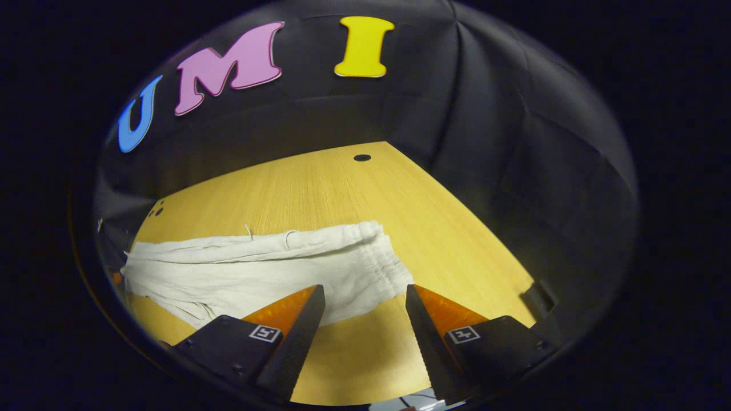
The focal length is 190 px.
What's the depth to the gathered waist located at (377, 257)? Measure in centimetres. About 25.2 cm
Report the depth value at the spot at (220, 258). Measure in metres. About 0.244 m
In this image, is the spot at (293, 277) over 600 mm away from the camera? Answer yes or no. No
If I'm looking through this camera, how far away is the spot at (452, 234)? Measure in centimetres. About 29.8 cm
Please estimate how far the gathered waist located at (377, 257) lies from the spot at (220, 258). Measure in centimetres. About 28.0 cm
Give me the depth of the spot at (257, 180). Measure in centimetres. About 49.6 cm
